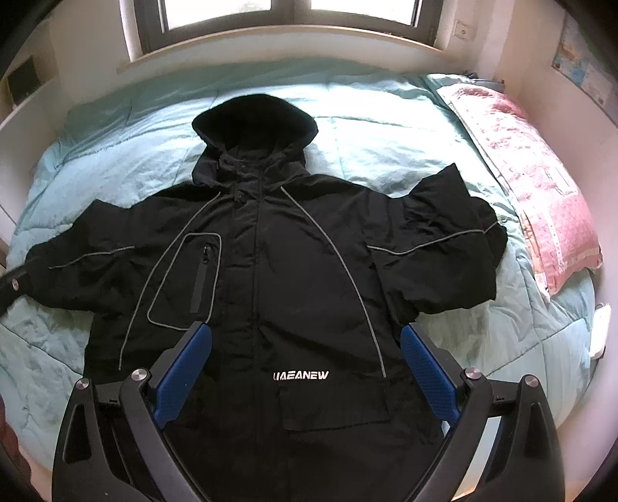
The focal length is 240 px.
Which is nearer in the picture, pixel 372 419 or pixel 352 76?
pixel 372 419

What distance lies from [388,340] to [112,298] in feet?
1.408

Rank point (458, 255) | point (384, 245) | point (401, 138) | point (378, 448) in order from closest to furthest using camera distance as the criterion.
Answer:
point (378, 448), point (458, 255), point (384, 245), point (401, 138)

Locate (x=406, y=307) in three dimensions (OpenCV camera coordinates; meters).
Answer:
(0.132, 0.068, 0.297)

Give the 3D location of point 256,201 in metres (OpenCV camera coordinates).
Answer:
(-0.091, -0.095, 0.395)

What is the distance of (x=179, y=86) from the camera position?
0.555m

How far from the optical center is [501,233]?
0.362m

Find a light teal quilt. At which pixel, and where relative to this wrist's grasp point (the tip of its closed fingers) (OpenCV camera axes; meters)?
(386, 128), offset (0.204, -0.375, 0.405)

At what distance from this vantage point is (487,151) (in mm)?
474

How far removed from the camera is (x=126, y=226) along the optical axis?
35.0 centimetres

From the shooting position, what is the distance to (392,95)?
0.613 m

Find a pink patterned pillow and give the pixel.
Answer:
(533,182)

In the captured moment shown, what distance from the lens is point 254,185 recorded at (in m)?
0.407

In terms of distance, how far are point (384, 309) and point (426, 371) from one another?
0.787 ft

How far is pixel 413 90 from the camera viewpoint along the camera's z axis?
2.008 feet

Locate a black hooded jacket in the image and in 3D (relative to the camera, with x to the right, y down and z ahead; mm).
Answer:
(278, 278), at (-43, 31, 333)

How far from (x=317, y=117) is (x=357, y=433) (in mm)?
657

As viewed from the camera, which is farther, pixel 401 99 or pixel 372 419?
pixel 401 99

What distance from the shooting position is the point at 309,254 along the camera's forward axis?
355 millimetres

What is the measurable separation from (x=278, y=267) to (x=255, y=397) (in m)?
0.183

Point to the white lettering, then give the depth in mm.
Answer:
[299, 375], 258 mm
